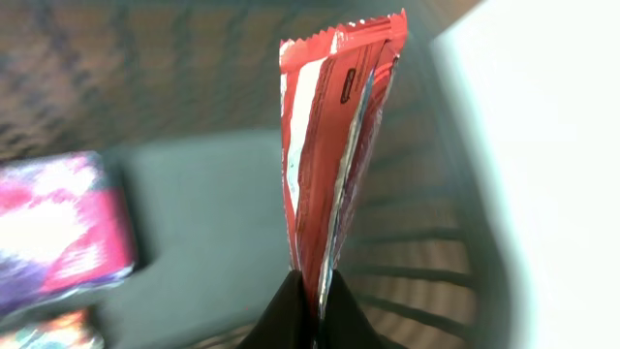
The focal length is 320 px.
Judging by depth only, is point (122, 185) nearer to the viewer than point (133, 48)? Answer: no
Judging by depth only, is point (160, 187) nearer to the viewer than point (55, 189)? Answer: no
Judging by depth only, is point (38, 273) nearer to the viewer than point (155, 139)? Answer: yes
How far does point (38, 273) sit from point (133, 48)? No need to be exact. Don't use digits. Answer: two hundred twenty millimetres
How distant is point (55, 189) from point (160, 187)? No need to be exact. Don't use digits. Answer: one hundred two millimetres
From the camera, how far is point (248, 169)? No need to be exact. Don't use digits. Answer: four hundred twenty-three millimetres
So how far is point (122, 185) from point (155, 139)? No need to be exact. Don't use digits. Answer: sixty-five millimetres
